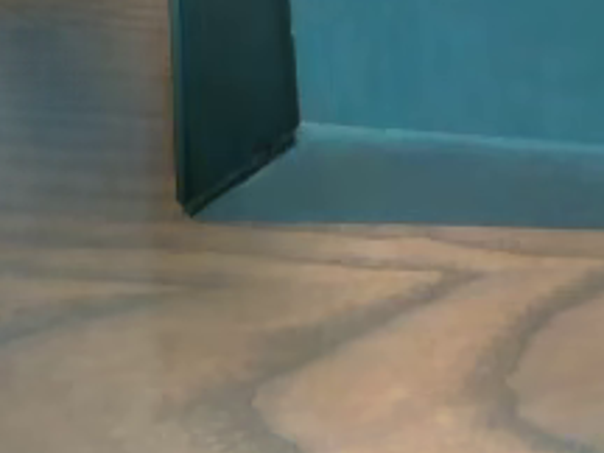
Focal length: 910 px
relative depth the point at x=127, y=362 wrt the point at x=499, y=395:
-5.8 cm.
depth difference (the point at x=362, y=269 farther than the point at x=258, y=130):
7.7 cm.
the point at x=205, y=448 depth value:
27.1 cm.
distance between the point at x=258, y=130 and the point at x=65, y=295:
7.8 cm.
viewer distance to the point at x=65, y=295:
26.1 cm.
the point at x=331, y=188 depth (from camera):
26.2 cm.
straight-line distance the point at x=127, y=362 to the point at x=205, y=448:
3.5 cm.
